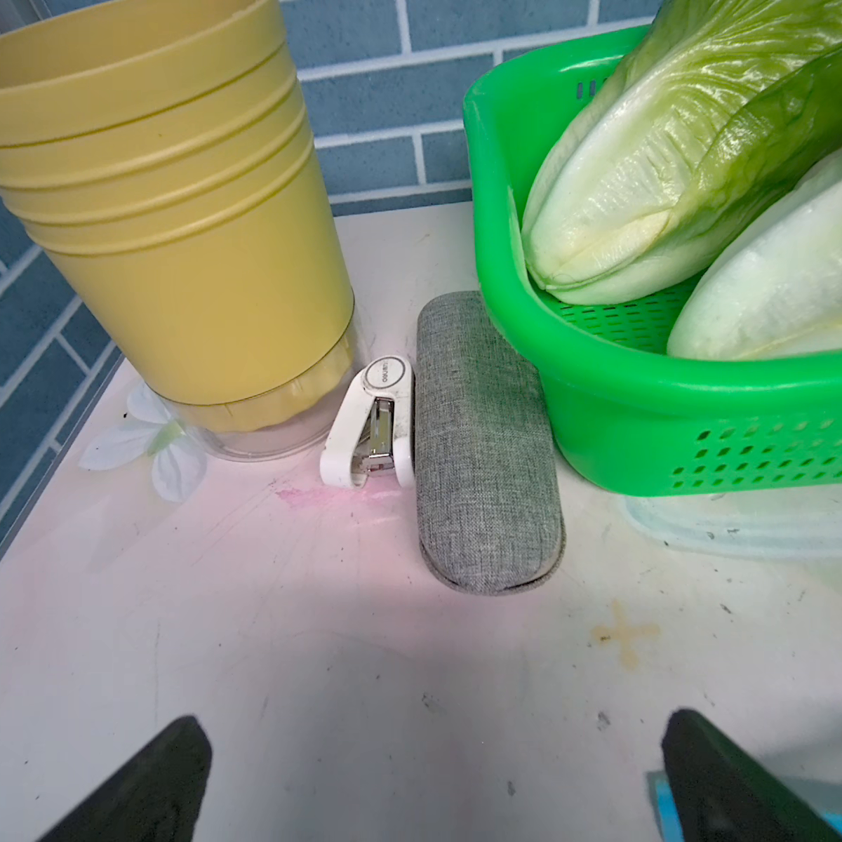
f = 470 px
jaws-to-grey case at (480, 444) translation (cm) = right by 1.8, up by 0.4, forward by 10.8
end effector tip to the white stapler at (368, 422) distance (cm) = 14.3
